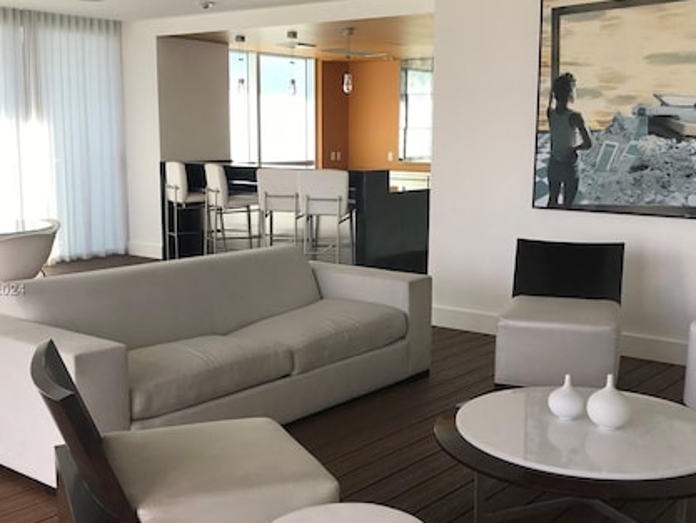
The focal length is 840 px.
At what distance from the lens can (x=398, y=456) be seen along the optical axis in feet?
11.8

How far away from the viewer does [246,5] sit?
757 centimetres

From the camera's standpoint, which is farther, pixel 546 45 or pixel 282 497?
pixel 546 45

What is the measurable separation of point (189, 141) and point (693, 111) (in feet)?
18.3

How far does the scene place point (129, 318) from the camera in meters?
3.78

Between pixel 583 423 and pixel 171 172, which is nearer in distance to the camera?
pixel 583 423

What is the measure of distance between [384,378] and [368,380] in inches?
5.8

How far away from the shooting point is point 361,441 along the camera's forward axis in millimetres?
3769

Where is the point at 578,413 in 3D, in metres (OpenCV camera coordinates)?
(0.78, 0.52, 2.86)

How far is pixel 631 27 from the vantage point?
500 cm

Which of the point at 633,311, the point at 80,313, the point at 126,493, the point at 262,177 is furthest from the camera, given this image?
the point at 262,177

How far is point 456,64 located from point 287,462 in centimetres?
398

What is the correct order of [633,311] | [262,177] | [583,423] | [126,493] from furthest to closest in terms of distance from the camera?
[262,177]
[633,311]
[583,423]
[126,493]

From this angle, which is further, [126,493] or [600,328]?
[600,328]

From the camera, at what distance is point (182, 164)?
842 cm

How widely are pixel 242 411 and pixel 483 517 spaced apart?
1.16m

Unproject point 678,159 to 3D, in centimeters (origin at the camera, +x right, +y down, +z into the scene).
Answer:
(192, -59, 492)

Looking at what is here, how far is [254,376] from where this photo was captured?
3.67m

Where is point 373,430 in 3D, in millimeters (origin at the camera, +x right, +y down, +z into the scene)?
(117, 788, 3919)

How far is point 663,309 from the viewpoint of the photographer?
16.8 feet

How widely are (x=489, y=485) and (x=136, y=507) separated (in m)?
1.60

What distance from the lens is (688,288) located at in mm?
5011

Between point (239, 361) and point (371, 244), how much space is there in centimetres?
414
